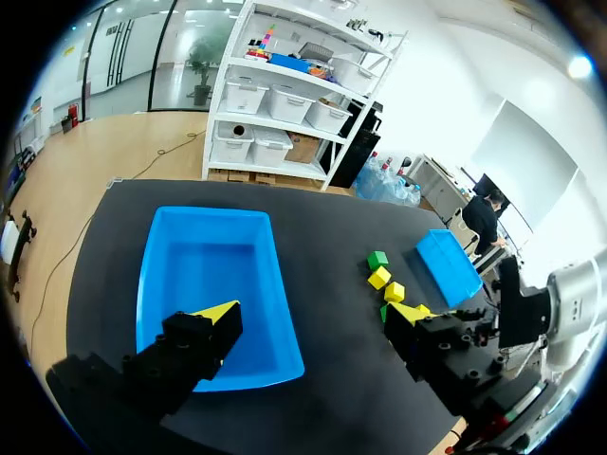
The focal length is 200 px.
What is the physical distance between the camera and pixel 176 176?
1.248 m

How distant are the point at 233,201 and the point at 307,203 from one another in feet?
0.567

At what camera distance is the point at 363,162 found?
1.889 meters

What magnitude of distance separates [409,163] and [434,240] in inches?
78.29

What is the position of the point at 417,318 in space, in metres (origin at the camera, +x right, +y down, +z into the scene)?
(0.057, 0.047, 0.090)

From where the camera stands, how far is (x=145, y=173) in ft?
3.669

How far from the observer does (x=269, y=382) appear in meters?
0.146

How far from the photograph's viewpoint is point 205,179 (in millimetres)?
1375

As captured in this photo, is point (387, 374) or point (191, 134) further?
point (191, 134)

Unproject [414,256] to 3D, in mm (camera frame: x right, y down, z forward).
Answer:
(291, 70, 515)

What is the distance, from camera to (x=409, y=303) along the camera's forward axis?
0.382 metres

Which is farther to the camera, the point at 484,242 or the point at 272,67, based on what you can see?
the point at 484,242

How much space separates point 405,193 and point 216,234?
1.810 meters

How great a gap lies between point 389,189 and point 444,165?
1350mm

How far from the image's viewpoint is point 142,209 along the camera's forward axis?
26.9 cm

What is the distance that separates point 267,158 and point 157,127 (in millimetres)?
1541

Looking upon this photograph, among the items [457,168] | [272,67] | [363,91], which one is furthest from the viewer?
[457,168]

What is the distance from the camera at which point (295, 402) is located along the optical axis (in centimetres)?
18.8

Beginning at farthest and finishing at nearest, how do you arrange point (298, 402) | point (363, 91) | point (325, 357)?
point (363, 91), point (325, 357), point (298, 402)

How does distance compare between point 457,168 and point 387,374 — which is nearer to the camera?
point 387,374

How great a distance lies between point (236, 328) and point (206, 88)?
9.047ft

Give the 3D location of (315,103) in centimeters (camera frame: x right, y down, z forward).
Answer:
(1.9, -97.7, 130.0)

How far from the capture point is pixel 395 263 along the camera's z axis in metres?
0.453
